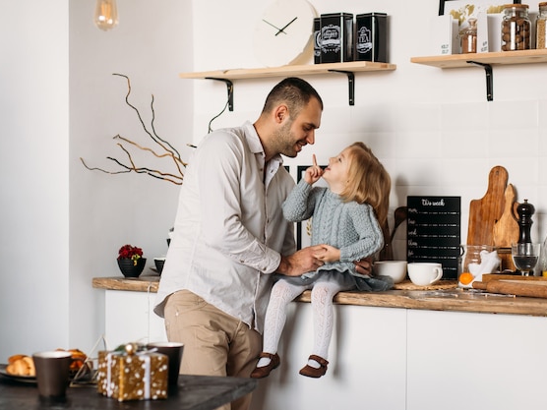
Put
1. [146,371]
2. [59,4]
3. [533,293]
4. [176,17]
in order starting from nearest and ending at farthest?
[146,371], [533,293], [59,4], [176,17]

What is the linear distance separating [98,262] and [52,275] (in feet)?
0.68

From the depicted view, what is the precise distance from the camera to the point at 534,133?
3.56m

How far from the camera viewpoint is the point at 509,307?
2924 mm

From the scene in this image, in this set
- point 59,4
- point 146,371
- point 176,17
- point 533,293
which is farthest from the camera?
point 176,17

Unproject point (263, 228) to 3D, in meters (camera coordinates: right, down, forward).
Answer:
(-0.04, 0.08, 3.20)

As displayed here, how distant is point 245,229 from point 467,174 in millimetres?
1123

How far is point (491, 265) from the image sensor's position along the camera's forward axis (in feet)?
11.1

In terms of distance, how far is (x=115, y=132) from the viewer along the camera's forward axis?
3.79 meters

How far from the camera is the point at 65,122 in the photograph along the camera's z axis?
139 inches

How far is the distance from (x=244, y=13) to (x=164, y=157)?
29.3 inches

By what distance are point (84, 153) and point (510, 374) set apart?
1.79 metres

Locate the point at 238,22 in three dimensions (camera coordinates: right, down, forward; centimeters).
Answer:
(-16, -82, 416)

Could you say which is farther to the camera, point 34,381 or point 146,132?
point 146,132

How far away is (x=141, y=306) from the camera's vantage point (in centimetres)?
362

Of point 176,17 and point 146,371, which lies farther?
point 176,17

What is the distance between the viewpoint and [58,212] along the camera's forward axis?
3549 millimetres

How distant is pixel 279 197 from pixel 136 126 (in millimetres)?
868

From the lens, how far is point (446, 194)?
372cm

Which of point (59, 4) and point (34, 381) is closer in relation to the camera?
point (34, 381)

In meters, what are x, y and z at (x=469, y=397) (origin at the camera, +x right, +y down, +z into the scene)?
(0.64, 0.63, 3.01)

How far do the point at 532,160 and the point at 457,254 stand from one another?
47 centimetres

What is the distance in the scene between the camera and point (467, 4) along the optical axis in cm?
365
